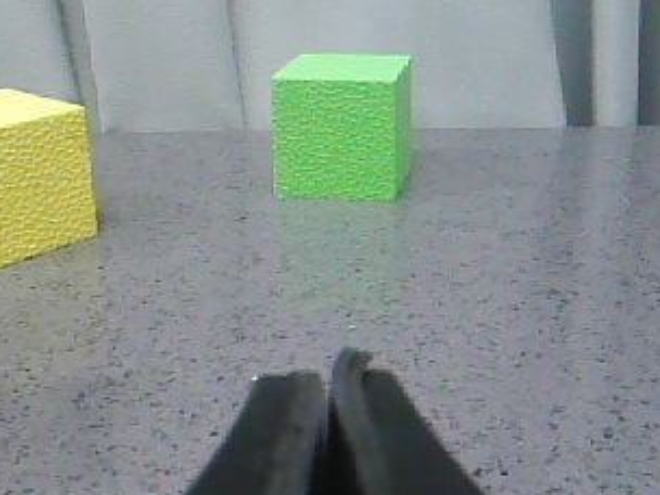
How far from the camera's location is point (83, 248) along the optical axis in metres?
0.472

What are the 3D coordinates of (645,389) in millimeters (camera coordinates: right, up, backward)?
(100, -45, -342)

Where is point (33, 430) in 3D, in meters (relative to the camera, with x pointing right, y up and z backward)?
(-0.090, -0.056, -0.328)

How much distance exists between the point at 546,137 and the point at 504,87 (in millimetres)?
41

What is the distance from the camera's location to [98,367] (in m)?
0.364

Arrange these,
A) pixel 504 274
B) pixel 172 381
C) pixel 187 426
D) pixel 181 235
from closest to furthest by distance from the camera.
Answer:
pixel 187 426
pixel 172 381
pixel 504 274
pixel 181 235

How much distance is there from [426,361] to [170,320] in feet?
0.329

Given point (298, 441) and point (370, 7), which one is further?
point (370, 7)

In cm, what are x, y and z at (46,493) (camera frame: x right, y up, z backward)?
(-7.8, -6.7, -29.7)

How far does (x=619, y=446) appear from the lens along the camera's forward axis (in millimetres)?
312

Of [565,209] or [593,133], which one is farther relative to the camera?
[593,133]

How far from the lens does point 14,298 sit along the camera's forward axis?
42.3cm

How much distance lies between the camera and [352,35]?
63.5 centimetres

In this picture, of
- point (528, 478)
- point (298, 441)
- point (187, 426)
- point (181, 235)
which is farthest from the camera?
point (181, 235)

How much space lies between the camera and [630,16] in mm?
627

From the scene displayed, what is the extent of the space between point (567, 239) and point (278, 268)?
0.418 feet

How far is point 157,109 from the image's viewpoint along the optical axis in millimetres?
646

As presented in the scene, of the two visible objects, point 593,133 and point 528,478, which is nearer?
point 528,478

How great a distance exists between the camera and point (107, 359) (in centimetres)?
37.1

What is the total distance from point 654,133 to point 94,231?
0.331 metres

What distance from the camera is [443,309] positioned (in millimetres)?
403

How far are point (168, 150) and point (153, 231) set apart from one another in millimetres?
131

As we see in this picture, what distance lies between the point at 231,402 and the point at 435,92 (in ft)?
1.133
